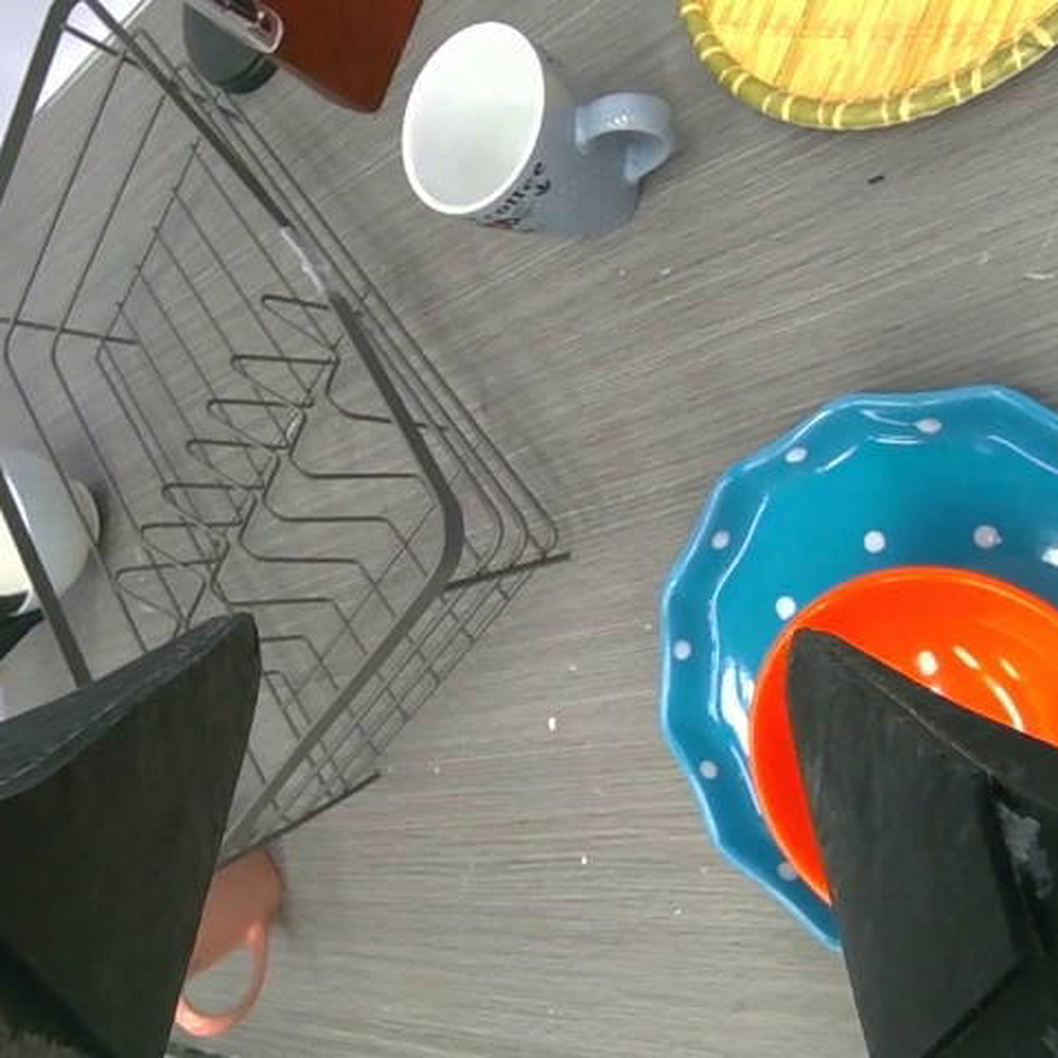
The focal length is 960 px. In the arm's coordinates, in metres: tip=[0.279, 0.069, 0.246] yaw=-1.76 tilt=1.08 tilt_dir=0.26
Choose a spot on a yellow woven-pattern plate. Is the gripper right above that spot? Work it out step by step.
Yellow woven-pattern plate: at (836, 65)
Spot straight below the gripper: (892, 605)
Offset right in the picture ≈ -0.031 m
Offset up in the picture ≈ 0.190 m
Picture right, in the arm's axes = (cos(yaw), sin(yaw)) = (cos(-1.76), sin(-1.76)) = (-0.188, -0.982)
Picture up, in the arm's axes = (-sin(yaw), cos(yaw)) = (0.982, -0.188)
Move = offset right × picture right + offset up × picture up = -0.031 × (-0.188, -0.982) + 0.190 × (0.982, -0.188) = (0.192, -0.005) m
Target = tip + move = (0.279, 0.069) + (0.192, -0.005) = (0.471, 0.064) m
Distance to move = √(0.192² + (-0.005)²) = 0.192 m
Lined up (within 0.02 m)? 0.192 ≥ 0.02, so no
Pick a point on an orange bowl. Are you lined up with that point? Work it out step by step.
Orange bowl: at (953, 627)
Spot straight below the gripper: (892, 605)
Offset right in the picture ≈ 0.012 m
Offset up in the picture ≈ -0.007 m
Picture right, in the arm's axes = (cos(yaw), sin(yaw)) = (cos(-1.76), sin(-1.76)) = (-0.188, -0.982)
Picture up, in the arm's axes = (-sin(yaw), cos(yaw)) = (0.982, -0.188)
Move = offset right × picture right + offset up × picture up = 0.012 × (-0.188, -0.982) + (-0.007) × (0.982, -0.188) = (-0.009, -0.010) m
Target = tip + move = (0.279, 0.069) + (-0.009, -0.010) = (0.270, 0.059) m
Distance to move = √((-0.009)² + (-0.010)²) = 0.013 m
Lined up (within 0.02 m)? 0.013 < 0.02, so yes
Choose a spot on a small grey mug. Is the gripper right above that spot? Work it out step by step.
Small grey mug: at (525, 159)
Spot straight below the gripper: (892, 605)
Offset right in the picture ≈ -0.114 m
Offset up in the picture ≈ 0.152 m
Picture right, in the arm's axes = (cos(yaw), sin(yaw)) = (cos(-1.76), sin(-1.76)) = (-0.188, -0.982)
Picture up, in the arm's axes = (-sin(yaw), cos(yaw)) = (0.982, -0.188)
Move = offset right × picture right + offset up × picture up = -0.114 × (-0.188, -0.982) + 0.152 × (0.982, -0.188) = (0.171, 0.083) m
Target = tip + move = (0.279, 0.069) + (0.171, 0.083) = (0.450, 0.152) m
Distance to move = √(0.171² + 0.083²) = 0.190 m
Lined up (within 0.02 m)? 0.190 ≥ 0.02, so no
